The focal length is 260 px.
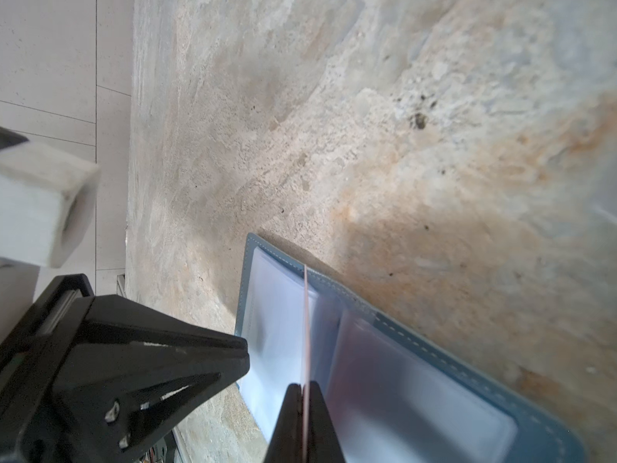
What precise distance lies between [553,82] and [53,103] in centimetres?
63.4

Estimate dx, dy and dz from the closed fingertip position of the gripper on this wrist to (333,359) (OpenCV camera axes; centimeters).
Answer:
(1.5, -0.5, 2.0)

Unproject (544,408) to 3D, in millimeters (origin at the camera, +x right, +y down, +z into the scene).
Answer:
(64, 45, 70)

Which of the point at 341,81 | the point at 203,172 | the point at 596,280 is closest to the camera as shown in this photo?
the point at 596,280

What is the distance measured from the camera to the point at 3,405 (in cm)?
7.9

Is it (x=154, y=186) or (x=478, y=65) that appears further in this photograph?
(x=154, y=186)

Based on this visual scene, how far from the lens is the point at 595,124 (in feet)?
0.22

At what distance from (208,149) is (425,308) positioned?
0.673 feet

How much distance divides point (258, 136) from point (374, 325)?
0.13m

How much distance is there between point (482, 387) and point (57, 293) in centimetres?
19.1

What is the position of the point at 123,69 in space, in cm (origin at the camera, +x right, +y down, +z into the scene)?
(-34.1, -27.7, 48.4)

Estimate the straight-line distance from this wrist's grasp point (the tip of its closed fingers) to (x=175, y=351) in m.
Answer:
0.06

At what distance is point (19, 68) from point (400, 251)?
2.039 feet

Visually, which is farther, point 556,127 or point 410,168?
point 410,168

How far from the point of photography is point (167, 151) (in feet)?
1.00

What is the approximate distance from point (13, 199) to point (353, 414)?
0.13 metres

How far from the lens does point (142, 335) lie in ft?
0.40

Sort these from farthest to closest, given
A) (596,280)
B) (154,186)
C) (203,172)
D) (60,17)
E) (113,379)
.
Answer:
(60,17) → (154,186) → (203,172) → (113,379) → (596,280)

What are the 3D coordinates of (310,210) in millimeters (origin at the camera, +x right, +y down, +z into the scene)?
(0, -10, 136)

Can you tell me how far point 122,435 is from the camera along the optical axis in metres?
0.11

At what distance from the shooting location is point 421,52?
9.8 centimetres

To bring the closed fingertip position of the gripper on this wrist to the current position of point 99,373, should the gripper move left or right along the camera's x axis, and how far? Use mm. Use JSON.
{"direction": "left", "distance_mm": 77}

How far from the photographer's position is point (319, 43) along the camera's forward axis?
0.437 feet

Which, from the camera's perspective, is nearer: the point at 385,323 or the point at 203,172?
the point at 385,323

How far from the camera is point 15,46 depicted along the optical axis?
0.40 meters

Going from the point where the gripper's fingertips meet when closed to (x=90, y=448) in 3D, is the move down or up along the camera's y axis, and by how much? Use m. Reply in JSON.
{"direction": "down", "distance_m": 0.029}

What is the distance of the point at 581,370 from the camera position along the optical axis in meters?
0.07
